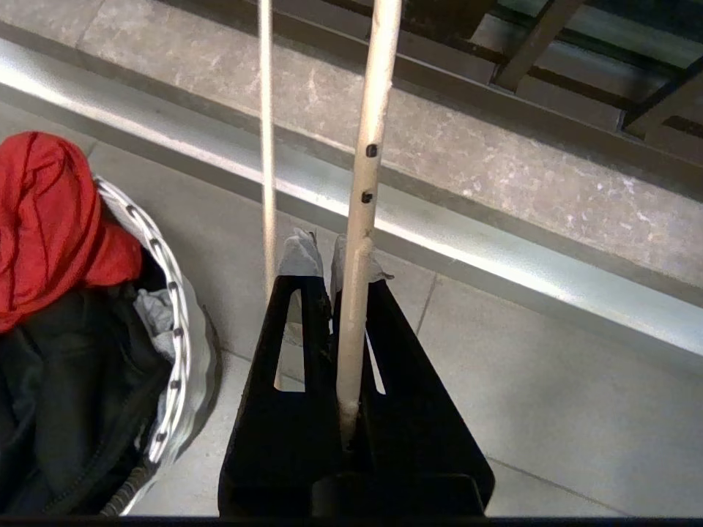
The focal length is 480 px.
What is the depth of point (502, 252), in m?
0.625
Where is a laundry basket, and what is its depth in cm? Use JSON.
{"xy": [190, 389], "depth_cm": 37.8}
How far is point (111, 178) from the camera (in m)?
0.780
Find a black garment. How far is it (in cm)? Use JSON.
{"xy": [40, 454], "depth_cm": 35.6}
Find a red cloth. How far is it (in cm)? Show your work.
Location: (37, 242)
Edge pixels: (11, 136), (62, 293)
Size in pixels = √((62 − 11)² + (293 − 136)²) = 165 px
True size ≈ 13.2 cm
Distance from the camera = focal length × true size ÷ size in pixels = 480 × 13.2 ÷ 165 = 38.4 cm
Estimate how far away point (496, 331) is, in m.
0.722
